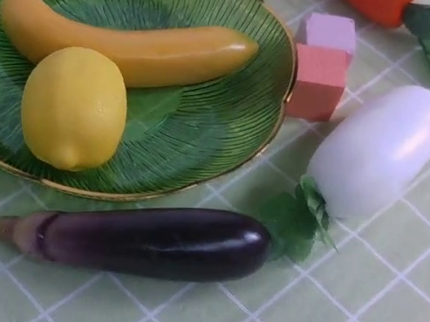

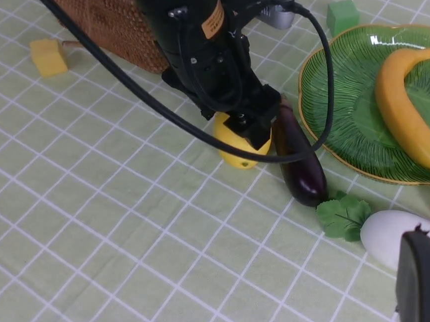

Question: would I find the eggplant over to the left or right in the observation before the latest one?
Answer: left

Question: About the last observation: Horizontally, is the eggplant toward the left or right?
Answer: right

